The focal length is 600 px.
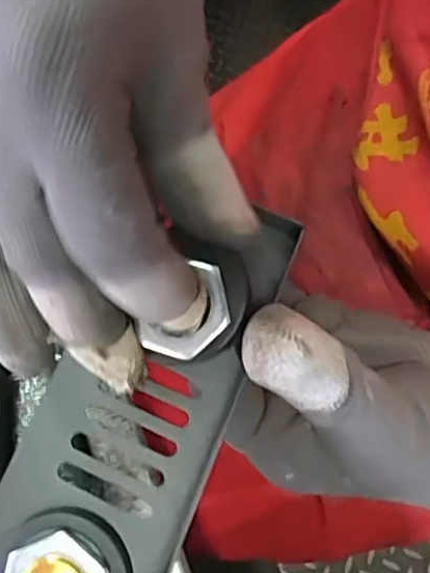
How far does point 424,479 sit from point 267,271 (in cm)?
7.9

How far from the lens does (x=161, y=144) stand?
0.153m

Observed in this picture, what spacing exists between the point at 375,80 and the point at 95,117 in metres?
0.232

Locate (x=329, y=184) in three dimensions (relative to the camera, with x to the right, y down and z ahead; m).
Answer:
(0.066, -0.061, 0.348)

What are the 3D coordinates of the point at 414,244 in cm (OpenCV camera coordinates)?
(8.9, -2.0, 27.7)

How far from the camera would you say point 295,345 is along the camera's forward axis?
0.166m

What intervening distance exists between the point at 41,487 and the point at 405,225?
0.191 metres

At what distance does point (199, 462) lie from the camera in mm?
181

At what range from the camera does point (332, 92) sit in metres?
0.355

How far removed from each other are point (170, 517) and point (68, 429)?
0.127ft

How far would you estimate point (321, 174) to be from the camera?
35.3 centimetres

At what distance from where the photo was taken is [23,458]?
179 millimetres

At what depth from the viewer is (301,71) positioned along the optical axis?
1.234ft

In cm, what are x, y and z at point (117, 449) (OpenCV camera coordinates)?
(-2.9, 4.7, 18.1)

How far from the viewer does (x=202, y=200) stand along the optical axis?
161 millimetres

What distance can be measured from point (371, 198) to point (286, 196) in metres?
0.077

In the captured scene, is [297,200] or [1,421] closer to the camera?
[1,421]

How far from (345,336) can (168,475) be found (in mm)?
85

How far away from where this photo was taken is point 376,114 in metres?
0.299
